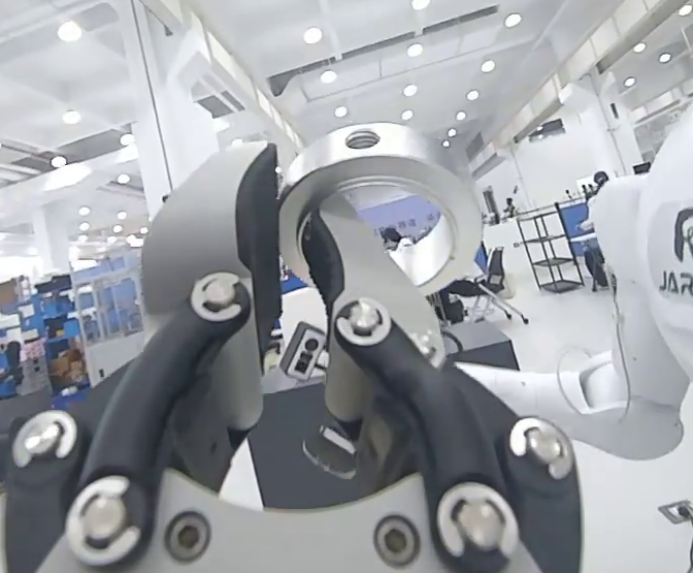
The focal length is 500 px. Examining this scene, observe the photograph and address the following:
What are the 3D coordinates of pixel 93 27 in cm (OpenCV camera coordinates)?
(-270.8, -273.5, 463.0)

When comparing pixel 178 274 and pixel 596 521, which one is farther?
pixel 596 521

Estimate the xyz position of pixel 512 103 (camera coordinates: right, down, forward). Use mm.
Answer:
(2653, -2878, 7747)

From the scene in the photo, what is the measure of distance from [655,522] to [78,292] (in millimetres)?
5777

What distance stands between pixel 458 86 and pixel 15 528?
8490 millimetres

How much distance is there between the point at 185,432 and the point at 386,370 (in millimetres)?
33

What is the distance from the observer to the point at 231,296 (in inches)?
3.45

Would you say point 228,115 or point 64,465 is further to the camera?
point 228,115

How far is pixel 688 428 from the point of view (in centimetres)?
259.5

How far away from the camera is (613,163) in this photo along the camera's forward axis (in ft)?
23.624

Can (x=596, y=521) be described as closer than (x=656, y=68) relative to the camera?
Yes

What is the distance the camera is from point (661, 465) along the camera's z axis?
7.738 ft

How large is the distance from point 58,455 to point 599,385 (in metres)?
0.717

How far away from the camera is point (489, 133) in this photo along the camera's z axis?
25.454 ft

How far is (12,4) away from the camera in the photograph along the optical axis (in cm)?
391.1

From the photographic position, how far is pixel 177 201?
0.338ft

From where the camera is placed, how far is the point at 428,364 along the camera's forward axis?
0.281 ft

